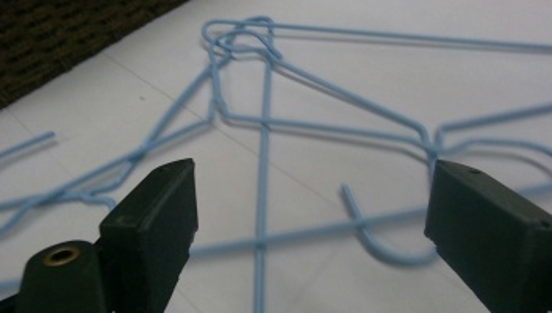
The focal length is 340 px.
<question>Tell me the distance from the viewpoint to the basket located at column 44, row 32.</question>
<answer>28.2 centimetres</answer>
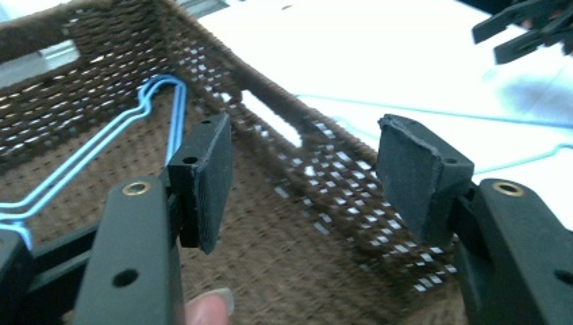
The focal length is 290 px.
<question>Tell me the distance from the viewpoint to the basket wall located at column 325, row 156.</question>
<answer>22.1 centimetres</answer>
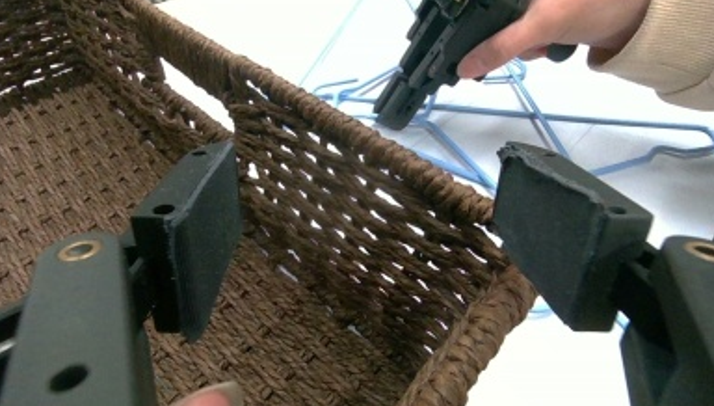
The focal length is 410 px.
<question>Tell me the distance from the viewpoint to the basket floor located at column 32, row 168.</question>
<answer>26.4 centimetres</answer>
